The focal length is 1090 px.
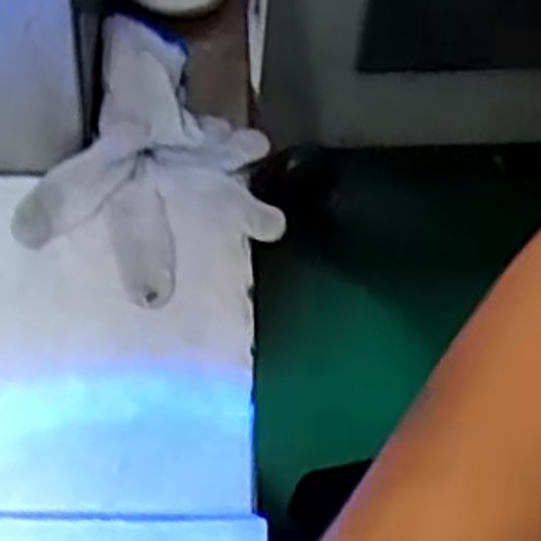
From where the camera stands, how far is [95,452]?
48.7cm

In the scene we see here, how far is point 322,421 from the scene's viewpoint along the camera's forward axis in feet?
4.00

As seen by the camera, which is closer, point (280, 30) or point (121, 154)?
point (121, 154)

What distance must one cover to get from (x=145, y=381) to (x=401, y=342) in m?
0.85

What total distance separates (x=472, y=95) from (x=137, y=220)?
93.2cm

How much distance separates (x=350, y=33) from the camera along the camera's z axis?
1.34m

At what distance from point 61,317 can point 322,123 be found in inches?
36.96

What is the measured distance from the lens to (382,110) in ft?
4.66

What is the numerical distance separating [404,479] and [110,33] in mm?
357

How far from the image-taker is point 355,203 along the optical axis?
1.58 metres

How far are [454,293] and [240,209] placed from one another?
0.91m

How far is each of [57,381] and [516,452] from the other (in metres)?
0.24

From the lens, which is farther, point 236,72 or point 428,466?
point 236,72

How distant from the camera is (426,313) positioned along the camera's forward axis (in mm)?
1380

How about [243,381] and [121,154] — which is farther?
[121,154]

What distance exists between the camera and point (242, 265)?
0.56 meters

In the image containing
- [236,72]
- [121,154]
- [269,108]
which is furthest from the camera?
[269,108]

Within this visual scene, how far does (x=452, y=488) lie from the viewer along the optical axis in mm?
335

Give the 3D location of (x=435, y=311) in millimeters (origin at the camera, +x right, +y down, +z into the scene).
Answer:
(209, 53, 1392)

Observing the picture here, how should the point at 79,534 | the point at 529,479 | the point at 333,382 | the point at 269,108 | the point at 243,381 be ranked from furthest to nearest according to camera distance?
the point at 269,108 > the point at 333,382 > the point at 243,381 > the point at 79,534 > the point at 529,479

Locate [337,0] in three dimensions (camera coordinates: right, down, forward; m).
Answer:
(0.077, -0.314, 1.293)

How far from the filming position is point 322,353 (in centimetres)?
126.2

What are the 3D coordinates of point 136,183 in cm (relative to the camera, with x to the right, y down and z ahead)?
(-7.1, -4.6, 57.4)
